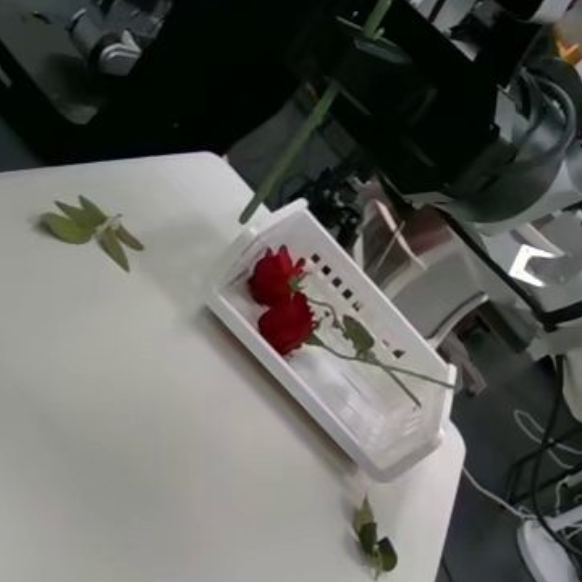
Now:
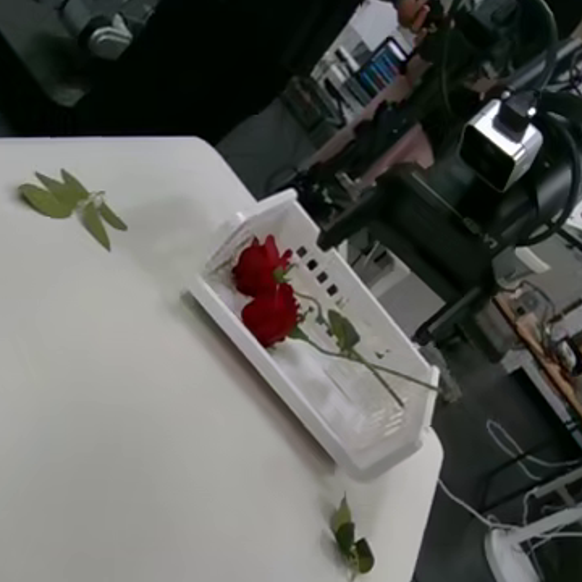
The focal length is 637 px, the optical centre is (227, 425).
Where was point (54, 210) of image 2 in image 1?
[74, 237]
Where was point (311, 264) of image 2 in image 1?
[325, 270]
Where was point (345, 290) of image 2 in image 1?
[358, 293]
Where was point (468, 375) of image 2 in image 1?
[492, 366]
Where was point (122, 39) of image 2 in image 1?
[131, 54]
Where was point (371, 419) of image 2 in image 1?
[389, 419]
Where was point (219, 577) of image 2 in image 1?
[245, 580]
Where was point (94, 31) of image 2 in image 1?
[104, 49]
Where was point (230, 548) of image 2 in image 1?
[255, 552]
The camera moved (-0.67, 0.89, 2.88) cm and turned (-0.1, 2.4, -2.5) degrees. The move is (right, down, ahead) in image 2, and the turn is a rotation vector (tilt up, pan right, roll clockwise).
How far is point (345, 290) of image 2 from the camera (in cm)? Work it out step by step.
Match in image 1: (358, 293)
Lens distortion: small
With the camera's turn undone = (358, 293) rotated by (0.1, -2.4, 2.5) degrees = (336, 298)
Shift in x = 336 − 345 = -9 px, too small to triangulate
Depth ≈ 98.0 cm
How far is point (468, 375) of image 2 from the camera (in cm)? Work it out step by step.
Match in image 1: (492, 366)
Lens distortion: small
With the camera's turn undone = (492, 366) rotated by (0.1, -2.4, 2.5) degrees = (464, 377)
Shift in x = 464 − 468 = -4 px, too small to triangulate
Depth ≈ 417.6 cm
